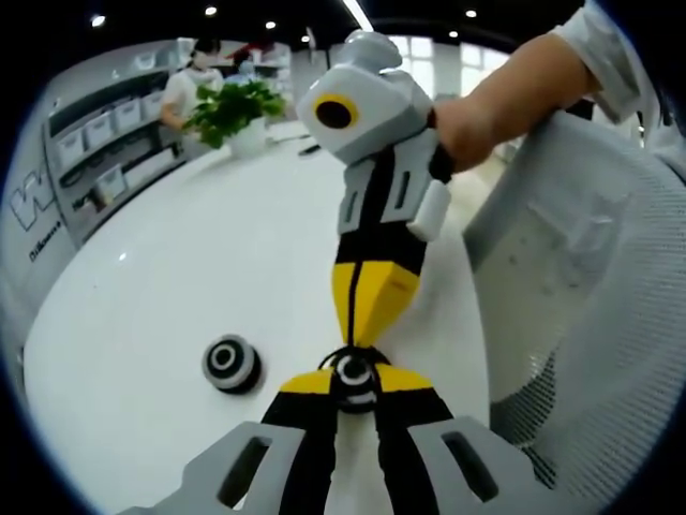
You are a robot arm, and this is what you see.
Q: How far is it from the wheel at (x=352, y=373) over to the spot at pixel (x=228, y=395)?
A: 90mm
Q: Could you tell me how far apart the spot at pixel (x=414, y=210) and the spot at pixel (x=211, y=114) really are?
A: 759mm
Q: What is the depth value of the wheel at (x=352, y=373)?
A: 122mm
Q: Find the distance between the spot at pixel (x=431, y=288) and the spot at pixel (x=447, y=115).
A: 143mm
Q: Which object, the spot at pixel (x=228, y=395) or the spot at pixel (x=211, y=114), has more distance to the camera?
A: the spot at pixel (x=211, y=114)
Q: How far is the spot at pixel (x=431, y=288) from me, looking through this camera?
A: 189mm
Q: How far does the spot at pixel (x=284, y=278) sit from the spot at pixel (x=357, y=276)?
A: 105mm
